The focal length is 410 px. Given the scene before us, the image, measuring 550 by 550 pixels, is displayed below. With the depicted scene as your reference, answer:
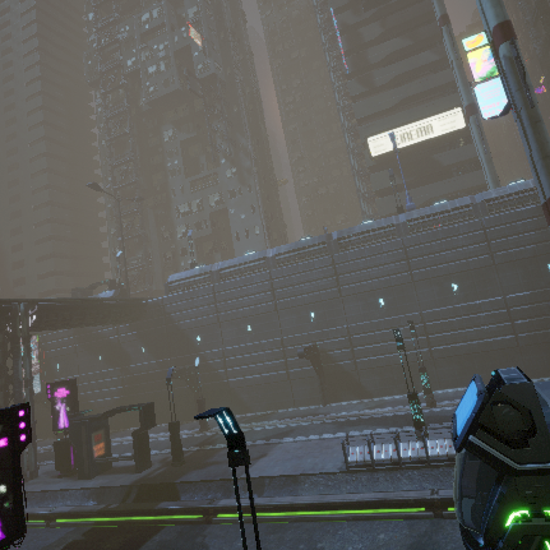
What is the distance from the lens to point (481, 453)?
8565 millimetres

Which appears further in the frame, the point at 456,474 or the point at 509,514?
the point at 456,474

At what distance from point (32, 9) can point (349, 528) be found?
96991mm

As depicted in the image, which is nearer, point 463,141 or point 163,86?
point 463,141

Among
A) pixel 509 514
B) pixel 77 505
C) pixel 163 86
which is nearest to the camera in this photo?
pixel 509 514

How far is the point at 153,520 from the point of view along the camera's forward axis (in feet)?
68.0

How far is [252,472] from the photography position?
71.0 feet

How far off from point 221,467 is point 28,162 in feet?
230

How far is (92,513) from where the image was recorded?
2219 cm

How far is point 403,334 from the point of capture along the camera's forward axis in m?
32.3

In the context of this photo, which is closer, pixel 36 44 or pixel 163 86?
pixel 163 86

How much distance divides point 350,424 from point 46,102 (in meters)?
76.2

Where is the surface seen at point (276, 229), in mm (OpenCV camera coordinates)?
(262, -6900, 59183)

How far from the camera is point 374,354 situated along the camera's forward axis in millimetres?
33130

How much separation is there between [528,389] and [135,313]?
3733 cm

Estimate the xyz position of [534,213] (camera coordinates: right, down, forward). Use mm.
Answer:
(18965, -4545, 28883)

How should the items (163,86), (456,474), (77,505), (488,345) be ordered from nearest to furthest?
1. (456,474)
2. (77,505)
3. (488,345)
4. (163,86)

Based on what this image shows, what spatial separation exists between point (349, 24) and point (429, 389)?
4294 cm

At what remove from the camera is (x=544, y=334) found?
28.5 meters

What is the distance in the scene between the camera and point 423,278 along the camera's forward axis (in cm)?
3183

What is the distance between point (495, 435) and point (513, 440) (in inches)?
16.6

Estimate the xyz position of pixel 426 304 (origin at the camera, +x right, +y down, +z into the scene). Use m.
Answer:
(11.93, 2.18, 31.85)

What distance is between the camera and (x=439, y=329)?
103 feet
